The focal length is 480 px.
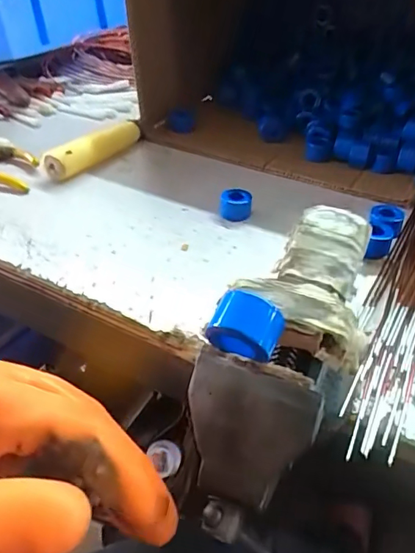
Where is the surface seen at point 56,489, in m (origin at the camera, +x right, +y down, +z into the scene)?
(-0.057, 0.080, 0.185)

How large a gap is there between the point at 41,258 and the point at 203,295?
0.447ft

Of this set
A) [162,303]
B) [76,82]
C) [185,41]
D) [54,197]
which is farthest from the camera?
[76,82]

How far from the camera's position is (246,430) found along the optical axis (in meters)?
0.183

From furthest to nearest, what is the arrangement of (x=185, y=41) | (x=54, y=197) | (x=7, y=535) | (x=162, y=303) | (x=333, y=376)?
(x=185, y=41) > (x=54, y=197) > (x=162, y=303) > (x=333, y=376) > (x=7, y=535)

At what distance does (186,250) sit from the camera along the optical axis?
381 mm

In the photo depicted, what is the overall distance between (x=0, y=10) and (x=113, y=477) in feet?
2.212

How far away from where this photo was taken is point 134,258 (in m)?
0.375

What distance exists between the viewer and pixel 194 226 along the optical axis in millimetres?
409

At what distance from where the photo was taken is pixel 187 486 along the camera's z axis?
736 mm

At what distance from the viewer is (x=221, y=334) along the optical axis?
0.182 meters

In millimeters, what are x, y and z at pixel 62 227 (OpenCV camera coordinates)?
(-123, -41, 413)

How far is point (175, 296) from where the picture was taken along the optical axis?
336mm

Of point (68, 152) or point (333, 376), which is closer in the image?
point (333, 376)

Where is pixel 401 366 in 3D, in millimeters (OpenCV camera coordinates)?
(114, 53, 282)

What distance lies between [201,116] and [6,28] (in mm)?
288

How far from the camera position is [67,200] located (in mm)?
457

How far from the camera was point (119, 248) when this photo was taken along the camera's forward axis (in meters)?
0.384

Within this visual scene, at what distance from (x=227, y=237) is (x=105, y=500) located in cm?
24.4

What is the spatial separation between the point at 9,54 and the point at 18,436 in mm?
643

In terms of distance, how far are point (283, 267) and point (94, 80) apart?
2.134ft

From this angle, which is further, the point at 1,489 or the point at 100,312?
the point at 100,312

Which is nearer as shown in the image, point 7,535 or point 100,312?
point 7,535
